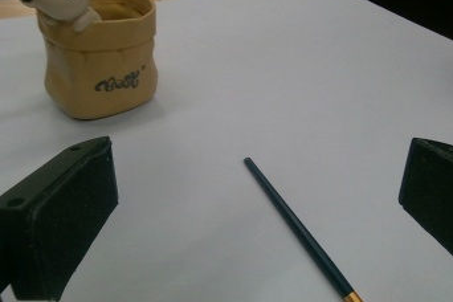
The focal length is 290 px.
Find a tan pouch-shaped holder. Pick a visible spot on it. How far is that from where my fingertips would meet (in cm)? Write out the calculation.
Where the fingertips would meet: at (253, 159), depth ≈ 11.2 cm
Tan pouch-shaped holder: at (102, 72), depth ≈ 19.4 cm
Ahead = object depth − fingertip depth = 19.4 − 11.2 = 8.2 cm
Right of the fingertips ≈ -9.4 cm
Down from the fingertips ≈ -5.4 cm
Straight-line distance = √(ahead² + right² + down²) = √(8.2² + (-9.4)² + (-5.4)²) = 13.6 cm
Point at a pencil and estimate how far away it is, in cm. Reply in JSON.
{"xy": [313, 247], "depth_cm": 17.3}
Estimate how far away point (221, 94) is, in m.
0.271
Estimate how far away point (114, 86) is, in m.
0.205
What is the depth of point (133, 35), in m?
0.191
